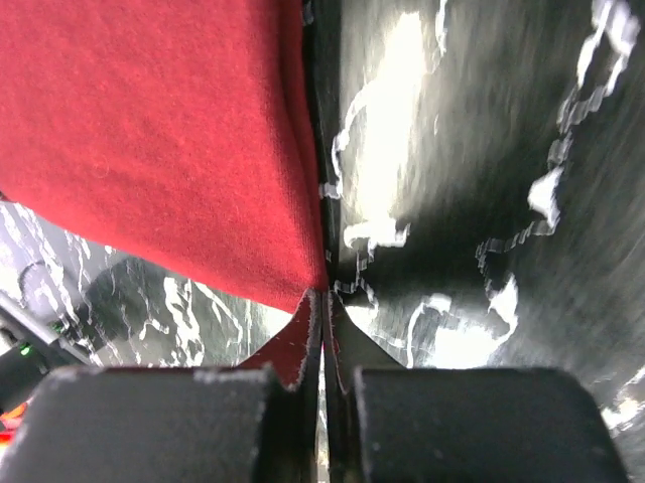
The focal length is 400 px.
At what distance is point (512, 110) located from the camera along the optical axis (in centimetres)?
8.9

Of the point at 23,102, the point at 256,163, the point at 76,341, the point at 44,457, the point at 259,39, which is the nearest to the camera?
the point at 44,457

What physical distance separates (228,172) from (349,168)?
0.043m

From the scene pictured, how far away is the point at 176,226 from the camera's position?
16.8 centimetres

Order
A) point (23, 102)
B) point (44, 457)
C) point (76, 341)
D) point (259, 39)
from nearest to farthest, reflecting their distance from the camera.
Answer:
point (44, 457), point (259, 39), point (23, 102), point (76, 341)

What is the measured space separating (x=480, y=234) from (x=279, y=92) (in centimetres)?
6.9

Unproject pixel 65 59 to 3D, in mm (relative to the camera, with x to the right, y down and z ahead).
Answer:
(-103, -74, 154)

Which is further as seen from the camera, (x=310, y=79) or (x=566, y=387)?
(x=310, y=79)

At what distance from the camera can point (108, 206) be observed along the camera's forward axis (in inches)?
7.48

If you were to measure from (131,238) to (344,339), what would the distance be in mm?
141

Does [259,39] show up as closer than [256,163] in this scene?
Yes

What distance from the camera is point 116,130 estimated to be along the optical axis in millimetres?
158

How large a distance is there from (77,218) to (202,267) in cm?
9.4

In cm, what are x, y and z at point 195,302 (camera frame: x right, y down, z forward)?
(-7.2, 3.1, 21.5)

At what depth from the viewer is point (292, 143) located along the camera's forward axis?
0.119m

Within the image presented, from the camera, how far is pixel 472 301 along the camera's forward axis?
0.120 m

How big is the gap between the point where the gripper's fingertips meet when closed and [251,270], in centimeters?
3.1

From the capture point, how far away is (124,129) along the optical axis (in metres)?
0.155

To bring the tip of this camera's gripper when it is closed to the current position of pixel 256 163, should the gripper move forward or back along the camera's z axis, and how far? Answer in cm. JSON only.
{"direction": "back", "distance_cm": 2.3}

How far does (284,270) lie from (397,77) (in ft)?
0.256

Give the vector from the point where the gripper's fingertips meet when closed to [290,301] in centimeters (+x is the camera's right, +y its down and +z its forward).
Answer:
(-1.2, 0.2, 0.6)

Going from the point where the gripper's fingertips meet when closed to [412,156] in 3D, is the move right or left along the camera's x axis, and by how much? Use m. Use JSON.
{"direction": "right", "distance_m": 0.025}

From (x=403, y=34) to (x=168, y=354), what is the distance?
0.254m

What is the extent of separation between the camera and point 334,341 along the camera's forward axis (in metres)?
0.095

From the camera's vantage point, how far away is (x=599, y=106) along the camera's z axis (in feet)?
0.263

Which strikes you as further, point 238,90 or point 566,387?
point 238,90

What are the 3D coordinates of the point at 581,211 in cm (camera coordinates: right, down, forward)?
(5.9, -0.8, 9.1)
